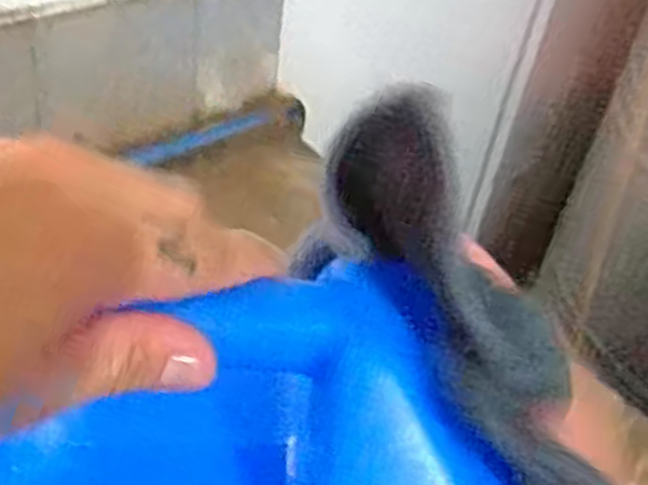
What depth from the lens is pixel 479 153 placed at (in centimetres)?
161.5

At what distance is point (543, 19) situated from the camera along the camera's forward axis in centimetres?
146.2

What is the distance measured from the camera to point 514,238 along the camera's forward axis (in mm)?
1694

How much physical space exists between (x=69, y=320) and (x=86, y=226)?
0.024 meters

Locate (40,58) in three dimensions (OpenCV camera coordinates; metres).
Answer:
(-0.294, -0.187, 0.877)

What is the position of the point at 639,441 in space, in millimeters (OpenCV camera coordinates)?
(282, 181, 778)

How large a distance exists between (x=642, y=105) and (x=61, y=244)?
1109 mm

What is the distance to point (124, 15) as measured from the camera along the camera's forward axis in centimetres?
92.5

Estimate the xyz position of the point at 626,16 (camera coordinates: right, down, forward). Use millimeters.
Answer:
(488, -363, 1464)

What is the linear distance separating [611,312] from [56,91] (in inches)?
34.05

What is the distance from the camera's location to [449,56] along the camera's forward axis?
1.496 m

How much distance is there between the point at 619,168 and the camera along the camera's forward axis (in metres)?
1.246

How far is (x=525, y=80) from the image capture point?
5.036ft

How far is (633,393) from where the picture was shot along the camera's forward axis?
1289 millimetres

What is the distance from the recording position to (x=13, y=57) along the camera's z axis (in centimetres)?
85.7
